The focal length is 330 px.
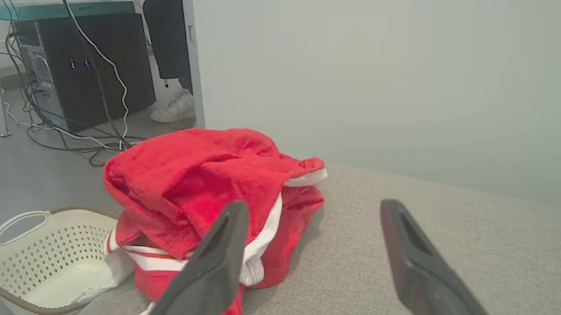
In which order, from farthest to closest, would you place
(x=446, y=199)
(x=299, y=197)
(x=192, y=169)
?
(x=446, y=199), (x=299, y=197), (x=192, y=169)

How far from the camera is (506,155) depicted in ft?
2.127

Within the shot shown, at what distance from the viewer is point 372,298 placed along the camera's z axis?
0.261 meters

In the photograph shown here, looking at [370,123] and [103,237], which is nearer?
[370,123]

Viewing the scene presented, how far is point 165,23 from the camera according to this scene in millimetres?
1617

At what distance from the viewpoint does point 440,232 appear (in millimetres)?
337

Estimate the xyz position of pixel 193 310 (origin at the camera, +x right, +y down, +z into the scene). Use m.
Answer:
(-0.018, 0.031, 0.068)

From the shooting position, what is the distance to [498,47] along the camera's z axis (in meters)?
0.589

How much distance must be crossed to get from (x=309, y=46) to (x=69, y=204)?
0.905 m

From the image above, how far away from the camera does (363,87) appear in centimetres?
72.6

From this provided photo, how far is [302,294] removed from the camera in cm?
27.0

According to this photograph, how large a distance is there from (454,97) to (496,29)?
13.9cm

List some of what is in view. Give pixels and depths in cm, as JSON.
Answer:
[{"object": "white shoe", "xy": [174, 106], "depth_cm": 177.9}, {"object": "black computer tower", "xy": [89, 70], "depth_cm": 160.0}]

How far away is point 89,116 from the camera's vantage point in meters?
1.638

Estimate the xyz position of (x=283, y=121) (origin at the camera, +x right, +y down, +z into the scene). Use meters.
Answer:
(0.011, -0.087, 0.842)

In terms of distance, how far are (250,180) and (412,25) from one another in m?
0.548

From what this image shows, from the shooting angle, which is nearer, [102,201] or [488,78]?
[488,78]

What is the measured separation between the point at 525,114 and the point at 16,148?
179.4 cm
